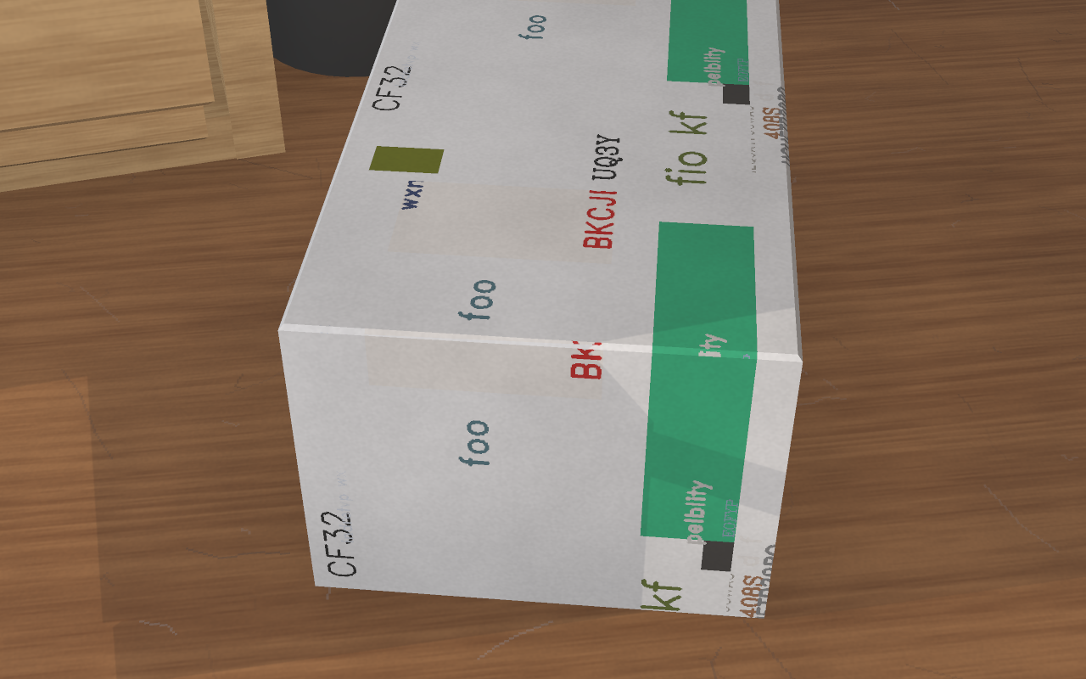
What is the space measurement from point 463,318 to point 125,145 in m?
0.160

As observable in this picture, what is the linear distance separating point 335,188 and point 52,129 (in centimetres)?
12.2

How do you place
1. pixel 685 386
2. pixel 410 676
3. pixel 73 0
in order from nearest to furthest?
pixel 73 0 < pixel 685 386 < pixel 410 676

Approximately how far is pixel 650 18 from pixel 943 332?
0.313ft

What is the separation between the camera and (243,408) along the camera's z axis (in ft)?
1.016

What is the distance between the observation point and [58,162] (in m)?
0.370

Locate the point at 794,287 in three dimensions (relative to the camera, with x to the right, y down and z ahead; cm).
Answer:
(4.1, -0.8, 24.0)

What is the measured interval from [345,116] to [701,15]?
12.3cm

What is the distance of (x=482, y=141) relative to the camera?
0.898 ft

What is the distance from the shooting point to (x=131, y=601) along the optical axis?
27.0 cm

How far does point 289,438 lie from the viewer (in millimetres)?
303

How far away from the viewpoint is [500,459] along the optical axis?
9.70 inches

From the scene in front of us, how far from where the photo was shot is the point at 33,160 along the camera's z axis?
355 millimetres

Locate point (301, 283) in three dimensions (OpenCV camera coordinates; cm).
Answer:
(-3.9, -0.9, 24.1)

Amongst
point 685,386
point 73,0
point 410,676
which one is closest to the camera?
point 73,0

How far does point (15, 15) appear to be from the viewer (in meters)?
0.200

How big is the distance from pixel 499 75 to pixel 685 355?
89 mm

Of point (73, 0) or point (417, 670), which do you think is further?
point (417, 670)

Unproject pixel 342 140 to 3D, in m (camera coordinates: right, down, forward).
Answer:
(-0.053, -0.052, 0.390)

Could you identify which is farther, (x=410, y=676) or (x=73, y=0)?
(x=410, y=676)

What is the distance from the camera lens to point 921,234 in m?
0.358

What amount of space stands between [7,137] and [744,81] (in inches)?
6.93

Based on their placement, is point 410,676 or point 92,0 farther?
point 410,676
